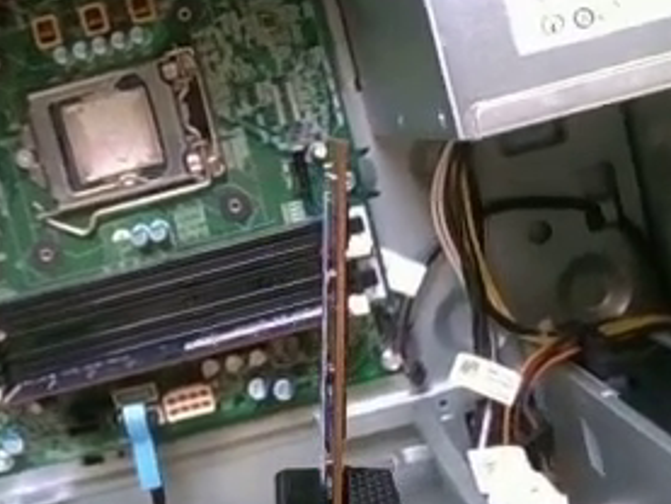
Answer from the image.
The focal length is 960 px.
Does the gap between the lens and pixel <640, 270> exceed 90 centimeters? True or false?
False
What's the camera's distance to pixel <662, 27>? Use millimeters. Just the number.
230
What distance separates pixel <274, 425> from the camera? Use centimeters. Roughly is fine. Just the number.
39
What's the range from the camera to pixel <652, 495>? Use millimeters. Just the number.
282
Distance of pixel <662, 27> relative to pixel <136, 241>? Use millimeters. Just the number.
206
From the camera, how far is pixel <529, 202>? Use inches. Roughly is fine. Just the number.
15
